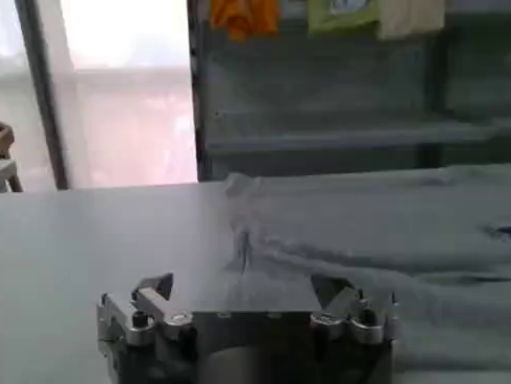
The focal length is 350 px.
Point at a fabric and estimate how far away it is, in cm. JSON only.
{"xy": [249, 16], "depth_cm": 89.8}
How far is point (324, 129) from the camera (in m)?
1.110
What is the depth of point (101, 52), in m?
1.478
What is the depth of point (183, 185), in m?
0.506
